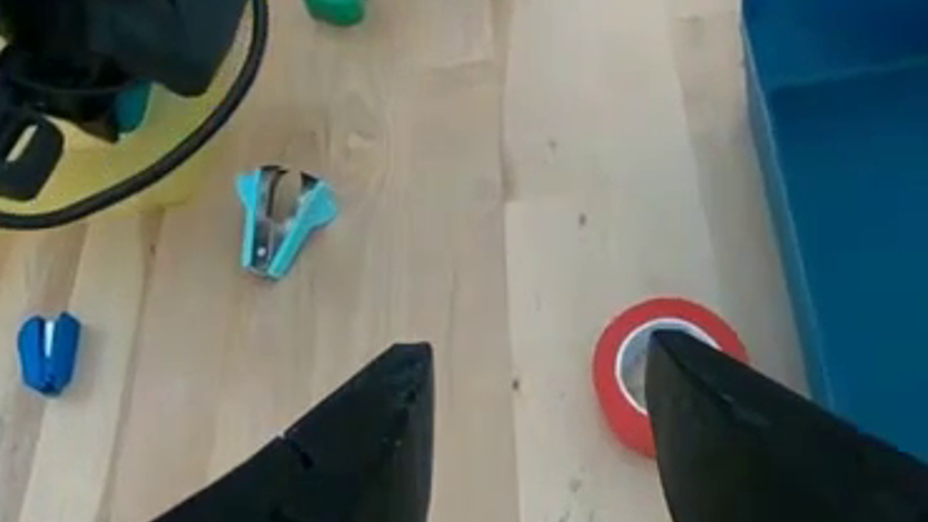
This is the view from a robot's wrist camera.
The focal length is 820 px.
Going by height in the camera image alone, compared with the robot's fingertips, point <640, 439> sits lower.
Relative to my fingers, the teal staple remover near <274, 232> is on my left.
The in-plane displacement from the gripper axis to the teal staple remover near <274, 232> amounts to 10.4 centimetres left and 9.3 centimetres down.
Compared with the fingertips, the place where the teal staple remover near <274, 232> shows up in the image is higher.
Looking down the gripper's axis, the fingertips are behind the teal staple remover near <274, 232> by 28.7 centimetres.
